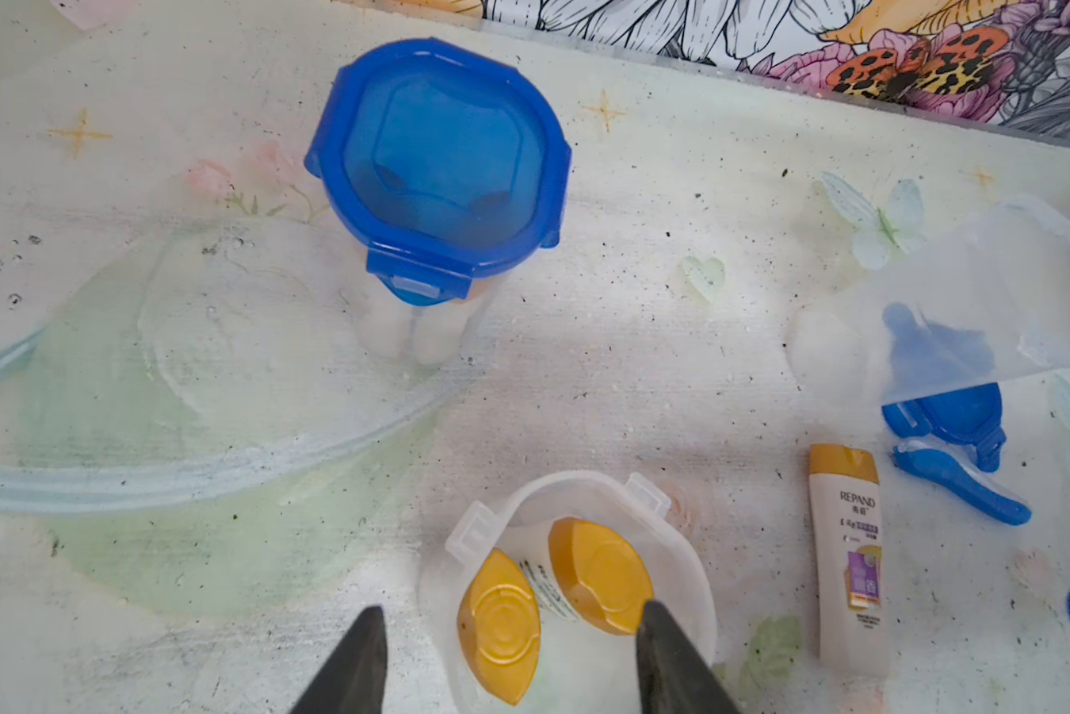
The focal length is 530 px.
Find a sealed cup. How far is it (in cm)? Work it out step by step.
Pixel: (441, 155)
Endpoints: (344, 225), (569, 156)
Size in pixels = √((569 − 344)² + (225 − 156)²) = 235 px
Real size ≈ 8.2 cm
Depth = focal length × real size ÷ size in pixels = 530 × 8.2 ÷ 235 = 18.5 cm
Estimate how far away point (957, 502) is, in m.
0.372
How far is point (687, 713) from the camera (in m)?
0.071
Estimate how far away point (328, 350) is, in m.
0.293
